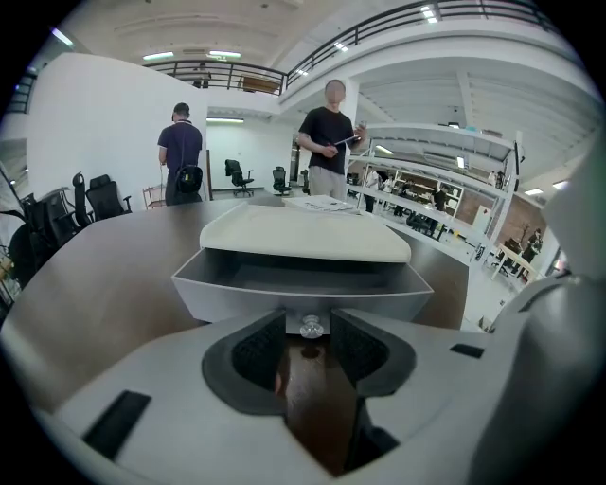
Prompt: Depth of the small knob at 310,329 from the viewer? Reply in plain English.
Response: The small knob at 310,329 appears at a camera distance of 4 inches.

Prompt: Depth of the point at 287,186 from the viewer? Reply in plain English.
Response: The point at 287,186 appears at a camera distance of 204 inches.

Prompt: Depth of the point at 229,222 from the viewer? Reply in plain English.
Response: The point at 229,222 appears at a camera distance of 7 inches.

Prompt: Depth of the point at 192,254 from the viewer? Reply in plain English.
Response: The point at 192,254 appears at a camera distance of 9 inches.

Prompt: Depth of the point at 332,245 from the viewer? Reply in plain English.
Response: The point at 332,245 appears at a camera distance of 6 inches.

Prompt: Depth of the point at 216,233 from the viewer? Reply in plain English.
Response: The point at 216,233 appears at a camera distance of 6 inches.

